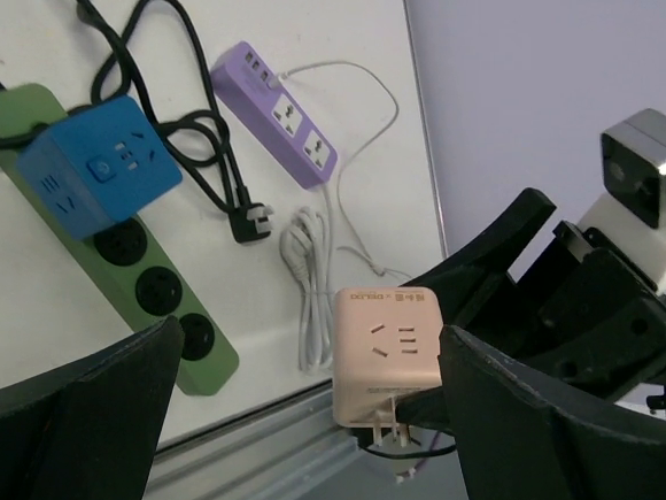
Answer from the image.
1. A card covers exactly one half of the image, right or left. Which half must it be if the green power strip is hidden?
a: left b: right
a
2. Camera's-eye view: which sideways move, left or right, would carry the gripper clear of the blue plug?
a: left b: right
b
